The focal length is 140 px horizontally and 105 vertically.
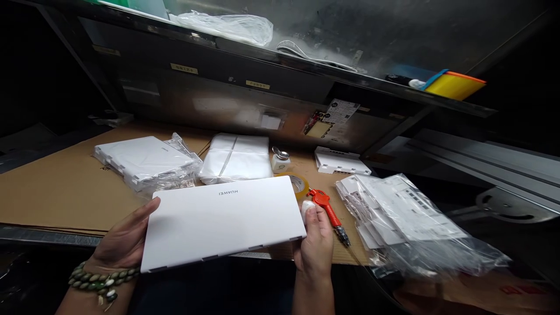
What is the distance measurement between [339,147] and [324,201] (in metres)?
0.378

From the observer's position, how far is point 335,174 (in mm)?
557

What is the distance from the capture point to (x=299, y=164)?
0.574 metres

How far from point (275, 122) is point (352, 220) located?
50.4 cm

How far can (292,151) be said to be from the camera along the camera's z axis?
64.4cm

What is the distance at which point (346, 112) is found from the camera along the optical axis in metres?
0.493

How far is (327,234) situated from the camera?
0.227 m

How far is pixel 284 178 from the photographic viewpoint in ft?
0.852

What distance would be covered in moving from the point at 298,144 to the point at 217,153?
13.76 inches

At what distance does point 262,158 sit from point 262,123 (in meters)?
0.183

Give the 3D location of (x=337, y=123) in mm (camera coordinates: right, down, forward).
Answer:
(237, -186, 546)

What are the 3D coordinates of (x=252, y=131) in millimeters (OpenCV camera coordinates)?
(-111, -155, 585)

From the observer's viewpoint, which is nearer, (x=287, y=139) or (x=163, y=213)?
(x=163, y=213)

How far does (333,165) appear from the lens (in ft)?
1.838

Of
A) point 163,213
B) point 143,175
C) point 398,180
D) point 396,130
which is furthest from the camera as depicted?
point 396,130

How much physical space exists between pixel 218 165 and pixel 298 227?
31.4 cm

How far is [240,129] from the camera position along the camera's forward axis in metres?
0.596

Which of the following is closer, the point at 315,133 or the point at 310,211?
the point at 310,211

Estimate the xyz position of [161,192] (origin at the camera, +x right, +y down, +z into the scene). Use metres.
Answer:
(-0.191, 0.074, 0.224)

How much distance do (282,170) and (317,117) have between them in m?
0.301

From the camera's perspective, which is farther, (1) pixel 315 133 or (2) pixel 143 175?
(1) pixel 315 133

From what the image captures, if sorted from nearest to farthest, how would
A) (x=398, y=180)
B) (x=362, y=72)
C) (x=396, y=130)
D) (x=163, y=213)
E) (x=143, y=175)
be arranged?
1. (x=163, y=213)
2. (x=143, y=175)
3. (x=362, y=72)
4. (x=398, y=180)
5. (x=396, y=130)

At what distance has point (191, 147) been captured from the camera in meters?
0.550
